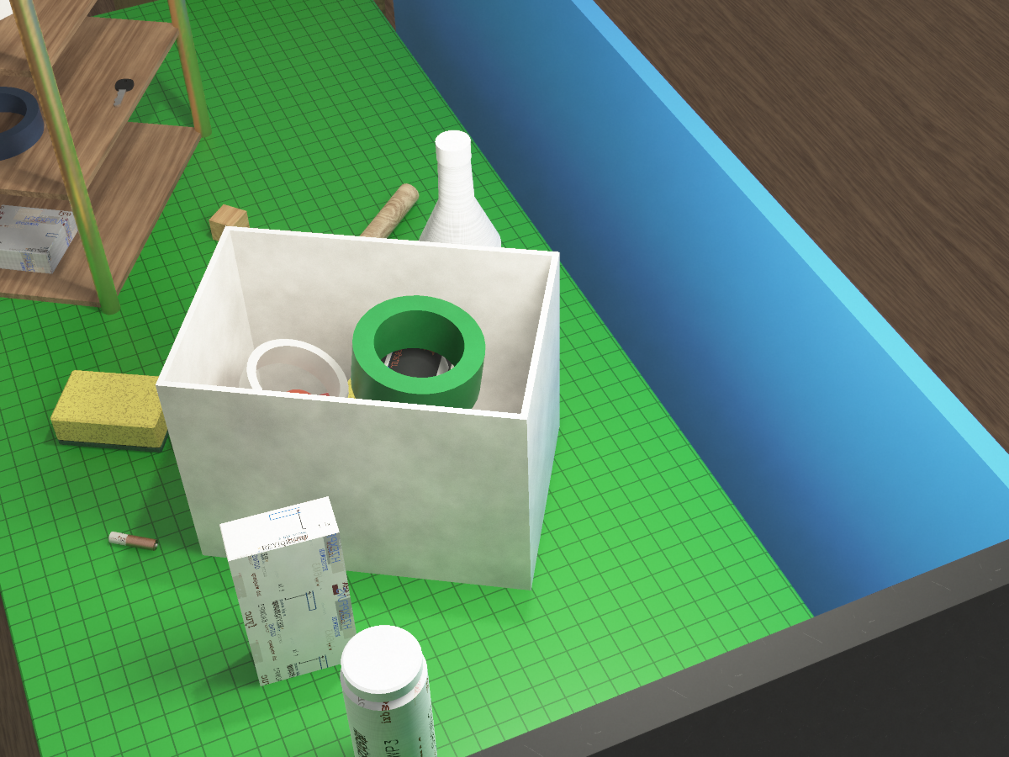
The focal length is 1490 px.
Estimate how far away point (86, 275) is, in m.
1.612
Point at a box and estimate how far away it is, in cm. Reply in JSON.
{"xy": [34, 238], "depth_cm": 161.4}
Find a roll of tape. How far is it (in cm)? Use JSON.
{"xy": [423, 332], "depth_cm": 128.8}
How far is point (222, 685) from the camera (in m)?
1.251
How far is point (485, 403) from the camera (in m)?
1.435
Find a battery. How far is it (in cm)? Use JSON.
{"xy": [133, 541], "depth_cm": 134.9}
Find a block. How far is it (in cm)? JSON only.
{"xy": [227, 219], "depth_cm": 163.7}
